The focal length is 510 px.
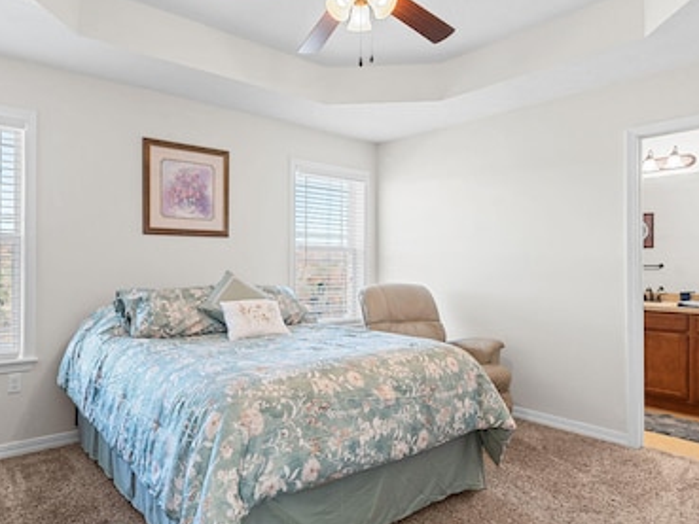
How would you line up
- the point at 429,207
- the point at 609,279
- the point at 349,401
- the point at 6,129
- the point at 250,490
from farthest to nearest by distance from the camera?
the point at 429,207 → the point at 609,279 → the point at 6,129 → the point at 349,401 → the point at 250,490

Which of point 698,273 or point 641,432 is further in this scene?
point 698,273

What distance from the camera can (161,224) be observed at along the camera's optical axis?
3715 millimetres

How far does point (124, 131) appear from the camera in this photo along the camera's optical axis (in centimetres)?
353

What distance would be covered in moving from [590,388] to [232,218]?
2.99 m

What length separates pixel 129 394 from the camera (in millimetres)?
2296

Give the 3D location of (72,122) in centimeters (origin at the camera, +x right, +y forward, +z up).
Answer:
(-187, 330, 94)

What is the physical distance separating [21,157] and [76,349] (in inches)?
50.1

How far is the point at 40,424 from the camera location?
316 centimetres

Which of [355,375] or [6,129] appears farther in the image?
[6,129]

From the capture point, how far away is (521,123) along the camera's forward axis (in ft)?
13.8

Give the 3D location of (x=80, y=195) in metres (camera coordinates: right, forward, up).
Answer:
(-1.83, 3.32, 0.45)

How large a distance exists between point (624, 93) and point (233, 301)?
9.93 ft

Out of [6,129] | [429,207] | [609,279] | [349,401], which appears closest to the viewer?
[349,401]

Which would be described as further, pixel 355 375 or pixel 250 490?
pixel 355 375

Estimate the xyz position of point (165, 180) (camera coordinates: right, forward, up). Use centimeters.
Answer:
(-139, 372, 61)

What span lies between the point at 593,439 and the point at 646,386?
1329 mm

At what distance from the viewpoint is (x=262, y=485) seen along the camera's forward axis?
5.90 ft

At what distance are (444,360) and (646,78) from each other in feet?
8.14

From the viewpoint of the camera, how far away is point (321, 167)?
480 centimetres

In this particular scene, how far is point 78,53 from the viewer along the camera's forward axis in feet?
9.82

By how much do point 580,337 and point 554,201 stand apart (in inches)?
40.7

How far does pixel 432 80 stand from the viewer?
3978mm
